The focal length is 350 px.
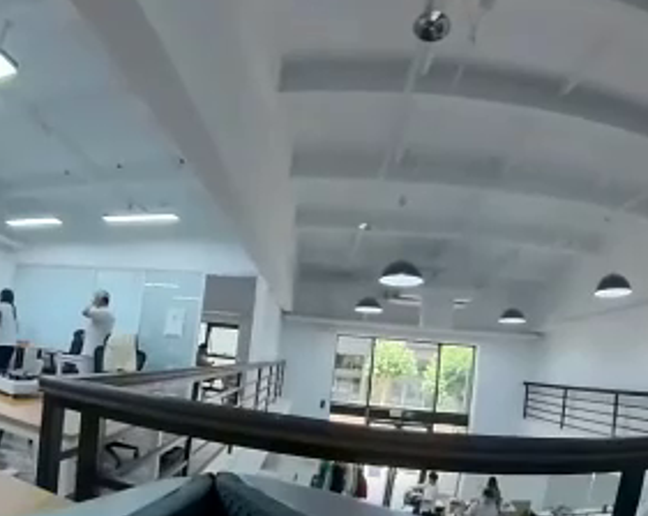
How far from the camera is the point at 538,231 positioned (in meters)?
5.662

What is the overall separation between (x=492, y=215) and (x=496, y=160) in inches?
48.57

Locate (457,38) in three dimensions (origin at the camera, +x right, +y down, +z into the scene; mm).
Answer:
(1207, -1852, 2843)

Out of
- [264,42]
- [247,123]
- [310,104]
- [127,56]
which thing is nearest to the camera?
[127,56]

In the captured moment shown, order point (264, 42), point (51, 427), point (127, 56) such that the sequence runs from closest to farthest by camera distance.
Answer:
point (51, 427) → point (127, 56) → point (264, 42)

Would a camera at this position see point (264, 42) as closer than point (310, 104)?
Yes

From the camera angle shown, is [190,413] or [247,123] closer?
[190,413]

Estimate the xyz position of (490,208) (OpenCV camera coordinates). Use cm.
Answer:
(245.5, -74.9, 524.6)

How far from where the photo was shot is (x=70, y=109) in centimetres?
316.0

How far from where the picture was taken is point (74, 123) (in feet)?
11.097

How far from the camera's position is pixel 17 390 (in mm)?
1153

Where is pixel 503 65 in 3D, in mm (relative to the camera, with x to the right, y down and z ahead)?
(1744, -1787, 3139)

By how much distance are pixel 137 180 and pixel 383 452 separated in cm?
519.7

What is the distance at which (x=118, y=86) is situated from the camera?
3.016 metres

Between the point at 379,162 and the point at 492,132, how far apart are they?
141.1cm

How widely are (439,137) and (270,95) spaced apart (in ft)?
6.631

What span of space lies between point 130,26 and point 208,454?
101.12 inches

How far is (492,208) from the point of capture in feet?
17.213

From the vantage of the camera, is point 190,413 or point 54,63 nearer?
point 190,413

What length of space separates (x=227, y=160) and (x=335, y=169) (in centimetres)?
284.4

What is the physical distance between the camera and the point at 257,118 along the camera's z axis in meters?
2.673

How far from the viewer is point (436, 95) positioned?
3444 millimetres

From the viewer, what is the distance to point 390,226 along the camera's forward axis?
222.56 inches
